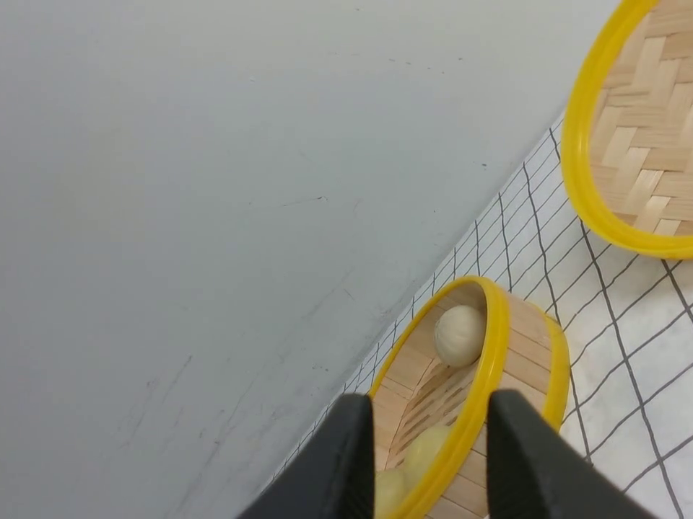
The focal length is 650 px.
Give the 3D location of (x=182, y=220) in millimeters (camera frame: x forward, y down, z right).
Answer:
(894, -51, -217)

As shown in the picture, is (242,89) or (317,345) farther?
(317,345)

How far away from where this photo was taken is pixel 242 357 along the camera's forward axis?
1.010 m

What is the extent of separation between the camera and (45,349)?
1042 mm

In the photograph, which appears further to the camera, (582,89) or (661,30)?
(582,89)

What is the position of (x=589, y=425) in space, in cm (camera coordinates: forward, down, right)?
(39.4, 10.3, 15.0)

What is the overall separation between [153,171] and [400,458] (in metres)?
0.500

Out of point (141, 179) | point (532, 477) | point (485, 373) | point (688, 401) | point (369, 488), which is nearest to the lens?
point (532, 477)

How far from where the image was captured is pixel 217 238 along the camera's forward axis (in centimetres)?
90.2

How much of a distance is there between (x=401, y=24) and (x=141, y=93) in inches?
12.66

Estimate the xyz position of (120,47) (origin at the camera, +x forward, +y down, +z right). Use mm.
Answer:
(782, -243, -256)

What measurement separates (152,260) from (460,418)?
632 millimetres

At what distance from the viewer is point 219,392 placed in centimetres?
105.5

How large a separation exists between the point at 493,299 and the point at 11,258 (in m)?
0.754

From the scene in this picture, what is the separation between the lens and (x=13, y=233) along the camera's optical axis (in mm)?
934

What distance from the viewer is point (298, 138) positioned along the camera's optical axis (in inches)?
31.88

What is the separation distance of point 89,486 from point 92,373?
279mm

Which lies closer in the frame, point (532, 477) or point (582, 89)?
point (532, 477)

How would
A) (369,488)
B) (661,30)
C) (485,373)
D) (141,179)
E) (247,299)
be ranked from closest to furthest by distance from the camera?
(369,488) → (485,373) → (661,30) → (141,179) → (247,299)

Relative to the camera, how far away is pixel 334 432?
3.90 inches

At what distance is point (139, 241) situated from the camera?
0.919 m

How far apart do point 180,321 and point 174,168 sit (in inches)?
9.74

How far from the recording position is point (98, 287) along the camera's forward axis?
3.180ft
